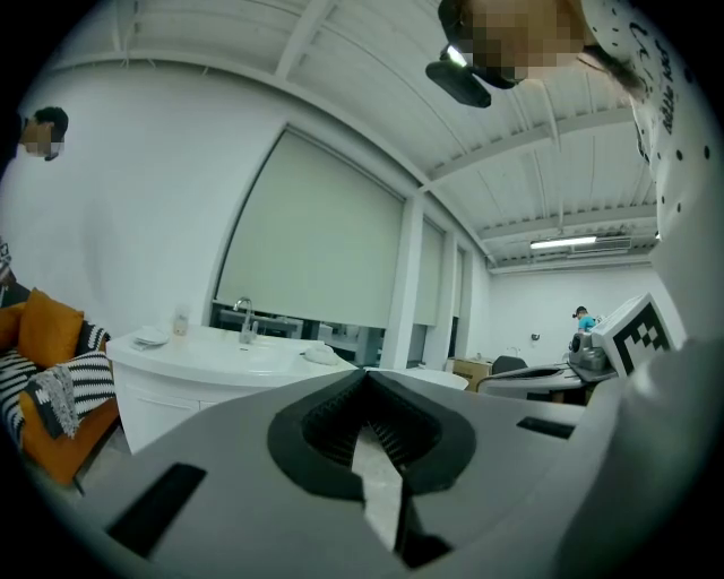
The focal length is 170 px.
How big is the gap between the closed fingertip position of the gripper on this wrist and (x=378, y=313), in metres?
0.892

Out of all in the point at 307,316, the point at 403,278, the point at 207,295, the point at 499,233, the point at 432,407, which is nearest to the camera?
the point at 432,407

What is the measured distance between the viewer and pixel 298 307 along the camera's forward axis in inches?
29.60

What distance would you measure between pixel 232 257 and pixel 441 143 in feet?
5.398

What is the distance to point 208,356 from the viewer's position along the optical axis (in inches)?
14.39

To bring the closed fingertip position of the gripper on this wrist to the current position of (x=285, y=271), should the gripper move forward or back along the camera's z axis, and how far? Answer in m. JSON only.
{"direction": "forward", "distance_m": 0.598}

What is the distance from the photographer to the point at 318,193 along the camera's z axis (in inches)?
29.04

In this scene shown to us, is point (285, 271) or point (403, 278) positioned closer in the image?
point (285, 271)

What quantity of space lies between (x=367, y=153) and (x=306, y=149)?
13.87 inches

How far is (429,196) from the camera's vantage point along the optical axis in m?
1.153

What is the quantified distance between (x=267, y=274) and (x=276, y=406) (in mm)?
718

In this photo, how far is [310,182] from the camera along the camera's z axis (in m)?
0.711

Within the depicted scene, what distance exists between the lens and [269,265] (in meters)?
0.671

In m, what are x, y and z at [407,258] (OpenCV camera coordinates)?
(0.284, -0.177, 1.025)

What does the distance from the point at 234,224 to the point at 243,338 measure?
458mm

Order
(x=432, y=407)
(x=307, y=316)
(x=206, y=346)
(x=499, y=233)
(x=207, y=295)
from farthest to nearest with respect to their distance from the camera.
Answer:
1. (x=499, y=233)
2. (x=307, y=316)
3. (x=207, y=295)
4. (x=206, y=346)
5. (x=432, y=407)

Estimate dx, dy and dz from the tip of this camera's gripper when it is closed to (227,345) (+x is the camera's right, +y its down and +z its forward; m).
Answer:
(-0.426, 0.130, 0.328)

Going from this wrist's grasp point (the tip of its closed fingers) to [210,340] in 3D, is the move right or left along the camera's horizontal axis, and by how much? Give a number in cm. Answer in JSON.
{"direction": "left", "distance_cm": 47.9}

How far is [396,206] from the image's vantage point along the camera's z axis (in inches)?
38.93

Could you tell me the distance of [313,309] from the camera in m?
0.793

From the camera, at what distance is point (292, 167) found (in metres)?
0.658

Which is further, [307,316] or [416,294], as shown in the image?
[416,294]

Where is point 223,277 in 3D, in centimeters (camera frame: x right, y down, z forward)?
(-55.9, -3.8, 57.9)

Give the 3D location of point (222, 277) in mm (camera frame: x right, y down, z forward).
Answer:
(-563, -38, 577)

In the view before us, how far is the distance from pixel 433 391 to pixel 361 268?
840mm

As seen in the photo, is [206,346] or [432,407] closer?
[432,407]

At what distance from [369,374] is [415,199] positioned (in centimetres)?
121.6
